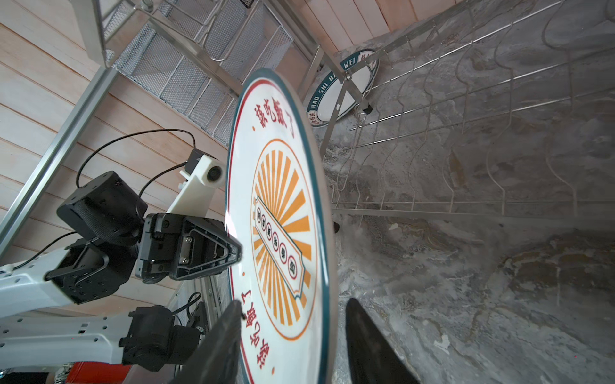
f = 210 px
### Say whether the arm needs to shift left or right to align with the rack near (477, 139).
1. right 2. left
1

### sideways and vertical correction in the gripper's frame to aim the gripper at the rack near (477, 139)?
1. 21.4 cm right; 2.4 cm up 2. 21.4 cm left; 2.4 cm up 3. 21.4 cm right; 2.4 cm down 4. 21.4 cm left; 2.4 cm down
1

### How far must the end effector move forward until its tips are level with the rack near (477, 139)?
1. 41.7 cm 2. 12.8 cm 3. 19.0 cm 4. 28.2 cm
3

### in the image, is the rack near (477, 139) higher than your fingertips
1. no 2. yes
2

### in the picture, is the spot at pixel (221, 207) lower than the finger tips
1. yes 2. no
2

